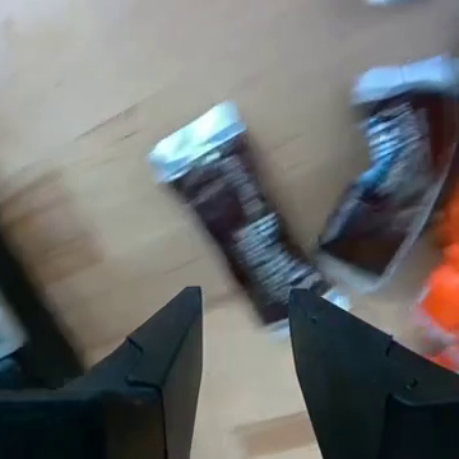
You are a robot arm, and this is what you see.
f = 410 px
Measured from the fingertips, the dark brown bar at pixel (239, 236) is 0.030 meters away.
